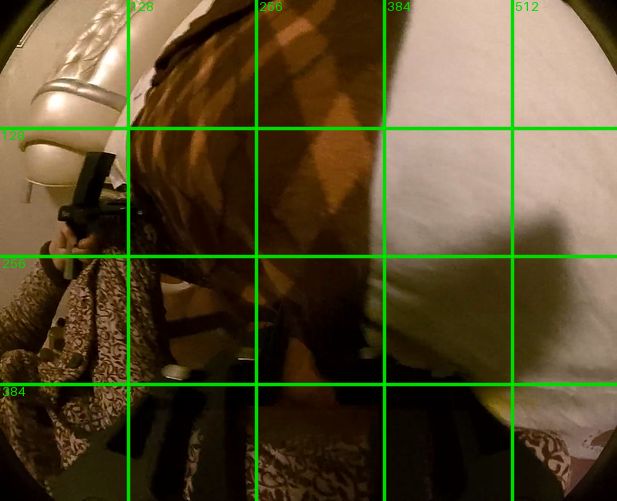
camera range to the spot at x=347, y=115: 6 cm
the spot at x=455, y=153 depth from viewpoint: 5 cm
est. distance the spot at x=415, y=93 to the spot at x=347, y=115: 2 cm
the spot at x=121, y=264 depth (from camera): 27 cm
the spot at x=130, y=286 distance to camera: 26 cm
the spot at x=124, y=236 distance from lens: 28 cm
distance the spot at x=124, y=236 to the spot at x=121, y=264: 5 cm
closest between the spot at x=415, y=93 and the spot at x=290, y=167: the spot at x=415, y=93
